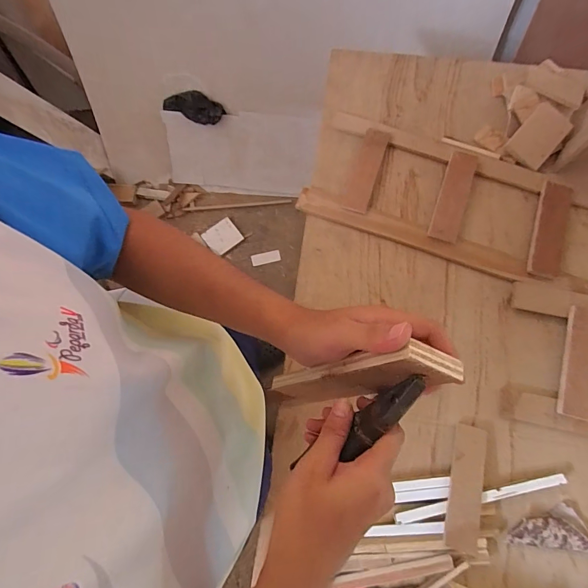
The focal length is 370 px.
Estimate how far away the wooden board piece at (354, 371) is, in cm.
31.6
